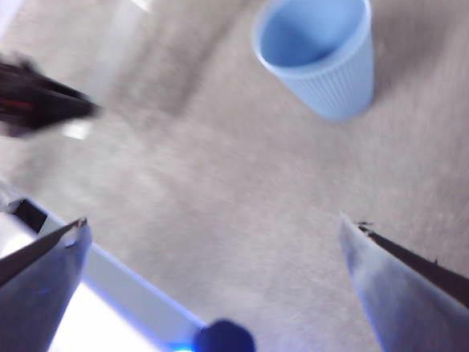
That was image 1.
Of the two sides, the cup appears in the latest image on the right.
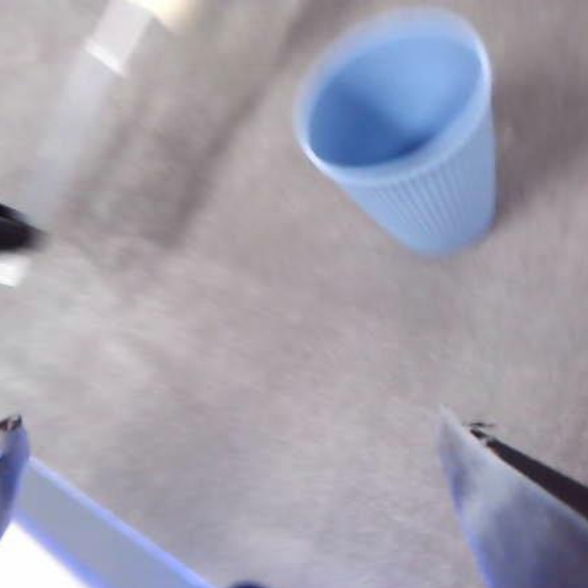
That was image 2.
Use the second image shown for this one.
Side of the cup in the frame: right.
